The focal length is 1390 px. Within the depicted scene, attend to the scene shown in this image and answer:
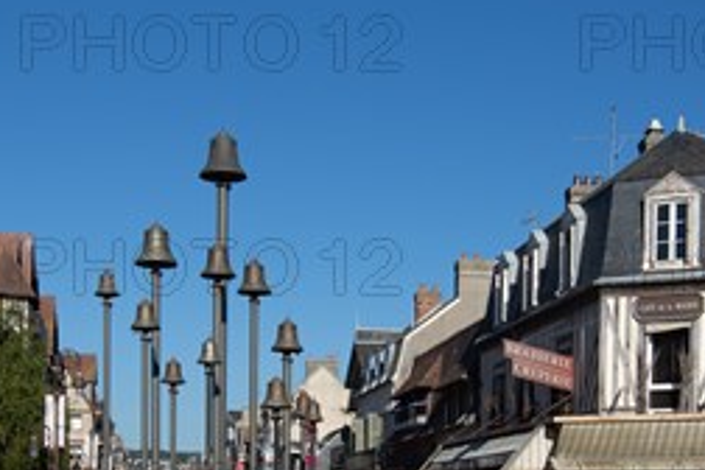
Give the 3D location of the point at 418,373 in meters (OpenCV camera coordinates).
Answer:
(2.41, 5.09, 51.00)

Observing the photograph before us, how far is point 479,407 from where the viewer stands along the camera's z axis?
1605 inches

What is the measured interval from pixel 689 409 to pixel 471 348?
1369 centimetres

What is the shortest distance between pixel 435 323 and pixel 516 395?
1925 centimetres

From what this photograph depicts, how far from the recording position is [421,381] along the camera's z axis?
48268 mm

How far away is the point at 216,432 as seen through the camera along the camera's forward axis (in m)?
18.6

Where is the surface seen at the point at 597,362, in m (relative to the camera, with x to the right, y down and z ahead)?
(5.34, 2.79, 30.53)

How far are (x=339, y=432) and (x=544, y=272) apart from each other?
1700 inches

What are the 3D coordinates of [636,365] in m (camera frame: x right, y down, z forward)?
(6.11, 2.81, 30.14)

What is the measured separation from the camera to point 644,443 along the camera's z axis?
2899 cm

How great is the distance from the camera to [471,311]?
179 feet

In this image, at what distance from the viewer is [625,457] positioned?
2881 cm

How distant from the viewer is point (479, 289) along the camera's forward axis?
181 ft

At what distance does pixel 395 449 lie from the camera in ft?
173

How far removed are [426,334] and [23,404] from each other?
1737 centimetres

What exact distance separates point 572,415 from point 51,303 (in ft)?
160

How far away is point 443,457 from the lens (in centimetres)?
4008

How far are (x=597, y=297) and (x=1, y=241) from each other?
1661 inches
